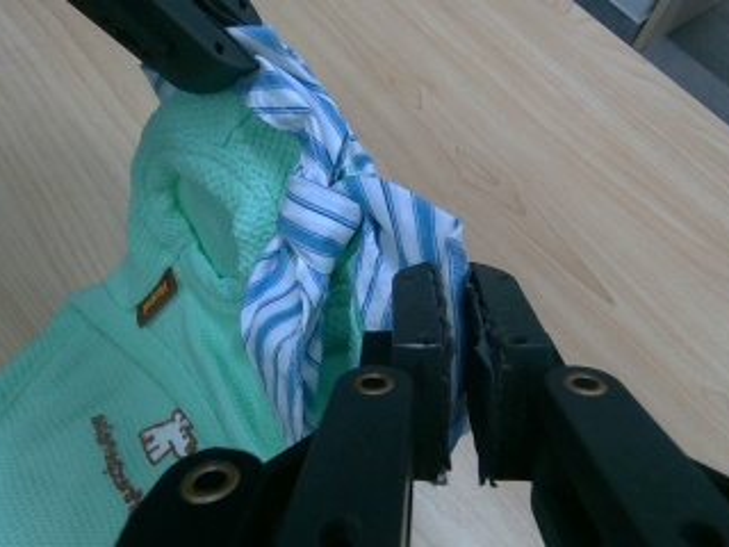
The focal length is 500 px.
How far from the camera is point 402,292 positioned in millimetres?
85

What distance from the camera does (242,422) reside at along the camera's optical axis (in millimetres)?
205

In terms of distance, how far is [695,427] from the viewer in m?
0.234

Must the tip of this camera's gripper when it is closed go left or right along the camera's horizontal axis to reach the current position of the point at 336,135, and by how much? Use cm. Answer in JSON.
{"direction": "left", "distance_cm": 2.5}

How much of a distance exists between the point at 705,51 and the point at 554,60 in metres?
1.240

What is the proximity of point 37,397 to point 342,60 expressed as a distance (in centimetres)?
26.0

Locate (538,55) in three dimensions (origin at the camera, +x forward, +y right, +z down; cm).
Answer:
(35.3, 12.8, -16.0)

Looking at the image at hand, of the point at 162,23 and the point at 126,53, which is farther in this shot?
the point at 126,53

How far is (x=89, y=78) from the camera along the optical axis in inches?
12.45

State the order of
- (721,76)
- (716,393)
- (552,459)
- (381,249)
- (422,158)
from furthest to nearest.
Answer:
(721,76)
(422,158)
(716,393)
(381,249)
(552,459)

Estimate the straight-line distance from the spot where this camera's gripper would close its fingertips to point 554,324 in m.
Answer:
0.168

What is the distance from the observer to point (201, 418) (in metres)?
0.212

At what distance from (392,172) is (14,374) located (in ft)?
0.694

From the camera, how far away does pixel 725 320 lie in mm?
262

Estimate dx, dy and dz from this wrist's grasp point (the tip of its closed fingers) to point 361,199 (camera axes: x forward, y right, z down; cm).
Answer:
(-0.9, -1.9, -2.2)

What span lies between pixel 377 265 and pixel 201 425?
0.148 m

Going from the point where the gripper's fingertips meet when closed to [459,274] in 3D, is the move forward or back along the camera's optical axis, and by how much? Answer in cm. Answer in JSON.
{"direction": "back", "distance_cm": 1.8}

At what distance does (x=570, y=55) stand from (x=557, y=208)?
0.143m

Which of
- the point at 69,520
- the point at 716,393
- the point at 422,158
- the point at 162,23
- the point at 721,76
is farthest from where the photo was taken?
the point at 721,76

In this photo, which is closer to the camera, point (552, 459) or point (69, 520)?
point (552, 459)

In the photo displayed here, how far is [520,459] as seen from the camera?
0.074 metres

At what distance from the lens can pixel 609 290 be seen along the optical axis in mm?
267

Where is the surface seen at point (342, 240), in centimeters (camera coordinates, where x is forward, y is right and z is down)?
(10.2, -0.4, -0.7)

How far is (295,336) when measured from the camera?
0.098m

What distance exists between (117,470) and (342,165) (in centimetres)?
17.1

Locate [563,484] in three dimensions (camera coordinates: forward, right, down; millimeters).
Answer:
(63, 26, 28)

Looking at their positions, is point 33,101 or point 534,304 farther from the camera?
point 33,101
